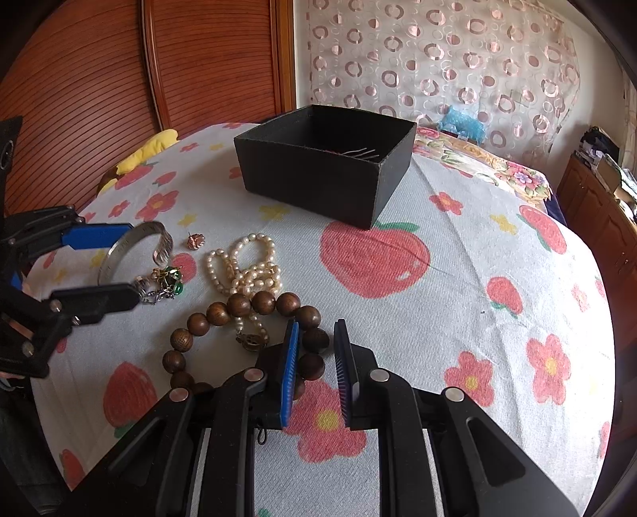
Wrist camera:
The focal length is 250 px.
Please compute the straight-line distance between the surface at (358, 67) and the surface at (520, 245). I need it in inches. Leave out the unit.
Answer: 83.0
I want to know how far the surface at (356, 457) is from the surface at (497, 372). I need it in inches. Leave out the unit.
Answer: 3.7
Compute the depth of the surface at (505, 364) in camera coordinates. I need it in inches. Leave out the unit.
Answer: 4.2
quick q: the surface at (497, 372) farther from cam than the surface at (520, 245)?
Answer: No
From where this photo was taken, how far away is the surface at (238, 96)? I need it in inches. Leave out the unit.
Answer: 35.5
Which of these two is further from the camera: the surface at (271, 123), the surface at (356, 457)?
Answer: surface at (271, 123)
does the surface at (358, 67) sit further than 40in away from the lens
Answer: Yes
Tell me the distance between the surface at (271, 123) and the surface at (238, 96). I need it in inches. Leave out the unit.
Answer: 40.0
